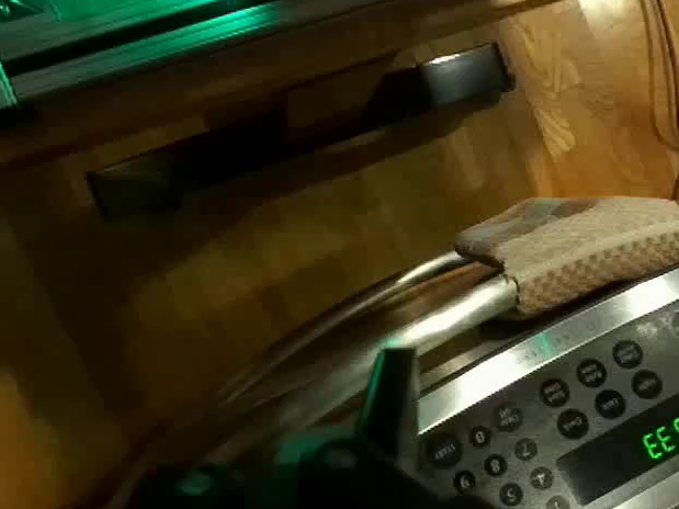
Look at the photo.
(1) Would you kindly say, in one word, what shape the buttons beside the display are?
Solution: Round
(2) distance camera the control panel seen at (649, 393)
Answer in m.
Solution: 0.452m
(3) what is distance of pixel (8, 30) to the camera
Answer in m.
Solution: 0.387m
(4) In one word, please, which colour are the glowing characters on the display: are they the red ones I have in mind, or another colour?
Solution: Green
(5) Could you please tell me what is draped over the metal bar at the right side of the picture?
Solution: A checked cloth towel
